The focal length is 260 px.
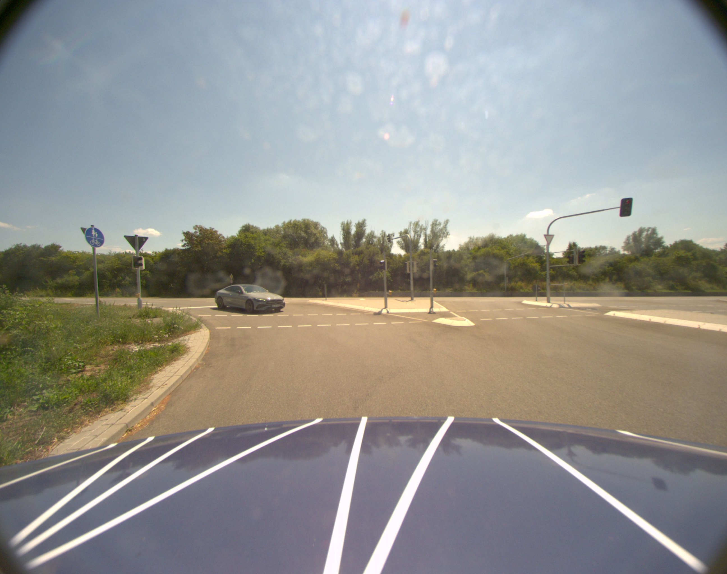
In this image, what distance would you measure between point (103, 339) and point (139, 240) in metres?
7.77

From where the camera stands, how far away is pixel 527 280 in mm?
43626

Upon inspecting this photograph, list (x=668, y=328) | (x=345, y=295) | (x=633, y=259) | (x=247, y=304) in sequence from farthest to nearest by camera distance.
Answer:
1. (x=633, y=259)
2. (x=345, y=295)
3. (x=247, y=304)
4. (x=668, y=328)

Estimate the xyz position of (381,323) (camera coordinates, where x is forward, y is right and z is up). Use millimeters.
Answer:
(10556, 670, -1368)

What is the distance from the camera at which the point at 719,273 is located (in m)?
51.8

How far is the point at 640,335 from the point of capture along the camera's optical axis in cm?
735

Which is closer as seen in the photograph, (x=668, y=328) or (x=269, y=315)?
(x=668, y=328)

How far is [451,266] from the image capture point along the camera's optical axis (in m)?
42.4

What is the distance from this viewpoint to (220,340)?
7810mm

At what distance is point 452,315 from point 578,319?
16.0 ft

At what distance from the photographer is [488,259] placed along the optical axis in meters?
44.6

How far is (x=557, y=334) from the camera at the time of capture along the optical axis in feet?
25.1

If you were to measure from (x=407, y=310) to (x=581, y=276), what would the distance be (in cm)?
4873

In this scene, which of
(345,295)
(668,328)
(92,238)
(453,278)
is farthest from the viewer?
(453,278)

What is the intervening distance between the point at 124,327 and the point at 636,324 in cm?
1643

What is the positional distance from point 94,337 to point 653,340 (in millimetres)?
14156

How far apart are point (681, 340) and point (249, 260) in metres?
40.5

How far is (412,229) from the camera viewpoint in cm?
5417

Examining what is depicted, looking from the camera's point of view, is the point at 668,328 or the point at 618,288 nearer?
the point at 668,328

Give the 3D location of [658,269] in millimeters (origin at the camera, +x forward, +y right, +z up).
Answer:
(48762, 56094, 3915)

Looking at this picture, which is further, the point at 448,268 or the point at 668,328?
the point at 448,268

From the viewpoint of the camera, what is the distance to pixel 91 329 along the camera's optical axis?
6.75 metres

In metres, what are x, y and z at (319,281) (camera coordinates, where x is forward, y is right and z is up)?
(39.56, -7.00, 1.27)
